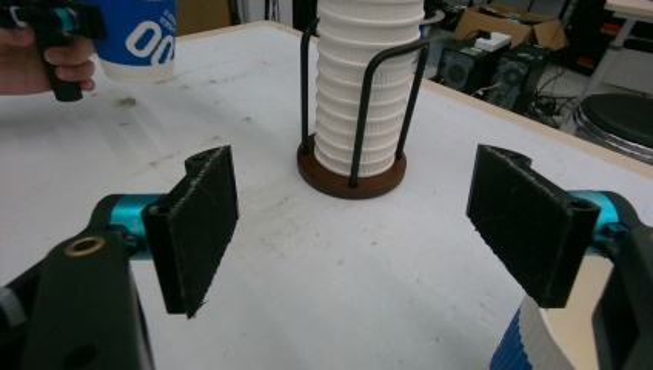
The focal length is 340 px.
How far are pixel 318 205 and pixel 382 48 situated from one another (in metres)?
0.13

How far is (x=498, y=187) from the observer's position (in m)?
0.10

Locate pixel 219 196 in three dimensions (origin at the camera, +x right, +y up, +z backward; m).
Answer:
(-0.030, -0.003, -0.094)

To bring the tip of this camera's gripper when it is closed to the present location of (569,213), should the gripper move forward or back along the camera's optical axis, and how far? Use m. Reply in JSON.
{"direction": "back", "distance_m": 0.042}

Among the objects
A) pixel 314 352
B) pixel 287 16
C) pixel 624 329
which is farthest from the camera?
pixel 287 16

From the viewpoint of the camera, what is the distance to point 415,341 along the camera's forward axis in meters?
0.20

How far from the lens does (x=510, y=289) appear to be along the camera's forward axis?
0.23m

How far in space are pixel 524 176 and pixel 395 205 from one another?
0.21 meters

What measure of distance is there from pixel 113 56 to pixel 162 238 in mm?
269

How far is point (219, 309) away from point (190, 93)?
31.9cm

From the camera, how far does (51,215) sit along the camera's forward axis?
26.6cm

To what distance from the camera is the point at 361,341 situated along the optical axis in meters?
0.20

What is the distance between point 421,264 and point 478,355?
0.07m

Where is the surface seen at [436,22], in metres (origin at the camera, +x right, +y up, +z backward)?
(0.933, 1.370, -2.797)

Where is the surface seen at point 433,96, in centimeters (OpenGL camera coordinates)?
(15.0, 12.3, -46.3)

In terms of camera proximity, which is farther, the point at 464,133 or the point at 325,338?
the point at 464,133

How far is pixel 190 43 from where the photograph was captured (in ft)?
1.89

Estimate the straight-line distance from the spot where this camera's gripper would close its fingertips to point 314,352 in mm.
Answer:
123

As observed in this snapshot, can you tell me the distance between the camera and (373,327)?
8.18 inches

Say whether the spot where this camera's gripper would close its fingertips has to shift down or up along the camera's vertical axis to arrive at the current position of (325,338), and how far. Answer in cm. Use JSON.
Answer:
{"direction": "down", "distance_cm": 8.4}

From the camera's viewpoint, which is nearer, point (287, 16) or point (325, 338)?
point (325, 338)

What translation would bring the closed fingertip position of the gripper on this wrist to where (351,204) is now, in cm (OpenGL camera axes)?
(1.4, -0.8, -17.8)

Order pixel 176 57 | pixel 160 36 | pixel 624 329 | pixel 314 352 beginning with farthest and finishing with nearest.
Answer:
pixel 176 57
pixel 160 36
pixel 314 352
pixel 624 329

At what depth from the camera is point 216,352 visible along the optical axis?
0.631ft

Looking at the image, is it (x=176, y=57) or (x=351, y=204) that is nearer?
(x=351, y=204)

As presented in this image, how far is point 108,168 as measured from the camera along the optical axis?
0.31 metres

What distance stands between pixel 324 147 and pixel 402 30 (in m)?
0.12
